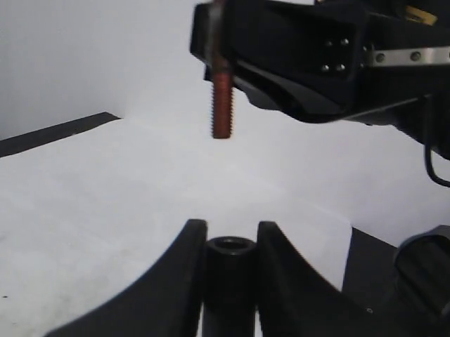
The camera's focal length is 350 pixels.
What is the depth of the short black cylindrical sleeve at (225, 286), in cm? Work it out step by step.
Physical span ≈ 1.5 cm
Opposite edges: (204, 285), (256, 288)
Span in pixels = √((256 − 204)² + (288 − 285)²) = 52 px
Depth = focal length × physical span ÷ span in pixels = 350 × 1.5 ÷ 52 = 10.1 cm
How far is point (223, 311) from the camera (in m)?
0.10
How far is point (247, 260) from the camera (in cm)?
10.3
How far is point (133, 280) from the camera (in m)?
0.44
